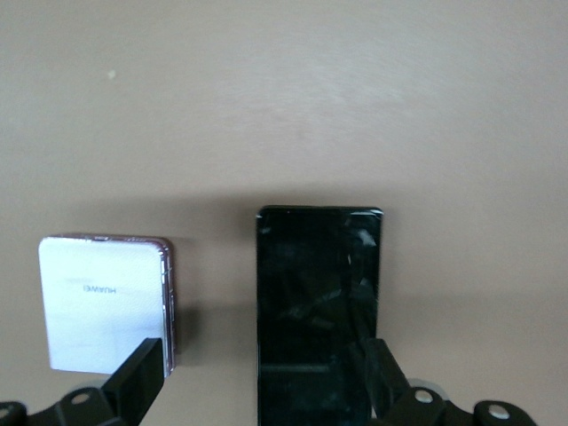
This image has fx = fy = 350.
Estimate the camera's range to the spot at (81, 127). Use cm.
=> 19.5cm
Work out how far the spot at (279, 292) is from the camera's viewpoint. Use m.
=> 0.197m
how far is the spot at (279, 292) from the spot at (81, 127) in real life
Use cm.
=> 14.8cm
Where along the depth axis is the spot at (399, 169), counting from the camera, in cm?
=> 19.5cm
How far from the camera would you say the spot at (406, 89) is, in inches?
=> 7.4in
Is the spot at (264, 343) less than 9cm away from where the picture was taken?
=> No
